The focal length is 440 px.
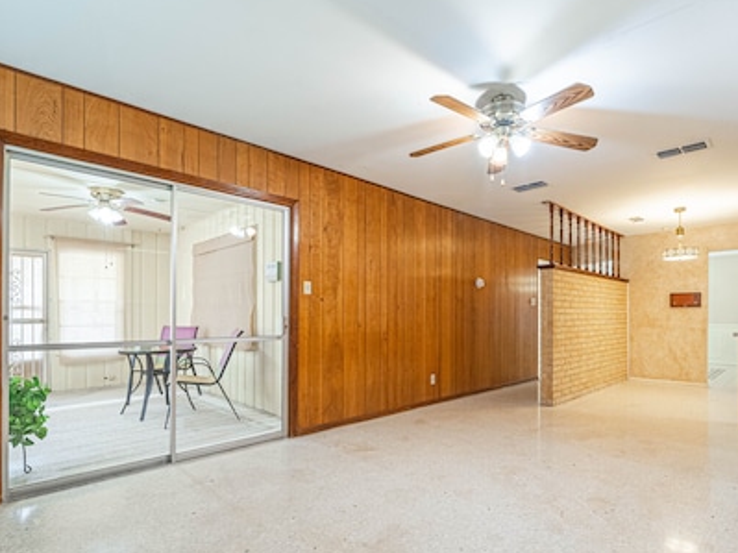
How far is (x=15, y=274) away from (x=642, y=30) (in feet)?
12.4

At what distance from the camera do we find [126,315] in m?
3.46

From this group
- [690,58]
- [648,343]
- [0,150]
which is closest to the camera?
[690,58]

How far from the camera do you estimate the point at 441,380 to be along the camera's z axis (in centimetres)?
538

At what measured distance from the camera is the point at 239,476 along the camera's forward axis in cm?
305

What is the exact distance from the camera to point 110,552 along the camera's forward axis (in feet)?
6.92

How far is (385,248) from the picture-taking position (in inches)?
192

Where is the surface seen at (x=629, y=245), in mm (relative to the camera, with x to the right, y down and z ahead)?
(4467, -520, 7178)

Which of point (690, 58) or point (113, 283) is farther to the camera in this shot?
point (113, 283)

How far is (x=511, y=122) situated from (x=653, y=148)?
5.63 ft

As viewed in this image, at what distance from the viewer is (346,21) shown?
227cm

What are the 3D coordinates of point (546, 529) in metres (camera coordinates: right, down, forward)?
(0.90, 1.28, 2.07)

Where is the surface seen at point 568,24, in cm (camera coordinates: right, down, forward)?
(98, -120, 214)

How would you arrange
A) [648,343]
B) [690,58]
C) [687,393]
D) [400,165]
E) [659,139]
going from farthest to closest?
[648,343] → [687,393] → [400,165] → [659,139] → [690,58]

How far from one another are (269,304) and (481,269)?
3209mm

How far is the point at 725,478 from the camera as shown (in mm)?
2592

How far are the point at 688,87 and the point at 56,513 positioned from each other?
4430 mm

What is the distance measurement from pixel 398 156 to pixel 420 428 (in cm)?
255

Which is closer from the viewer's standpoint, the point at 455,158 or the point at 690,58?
the point at 690,58

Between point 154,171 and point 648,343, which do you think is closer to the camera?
point 154,171

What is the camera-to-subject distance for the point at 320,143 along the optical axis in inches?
150

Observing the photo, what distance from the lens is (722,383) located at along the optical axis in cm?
603

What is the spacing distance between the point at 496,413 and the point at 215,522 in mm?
3239
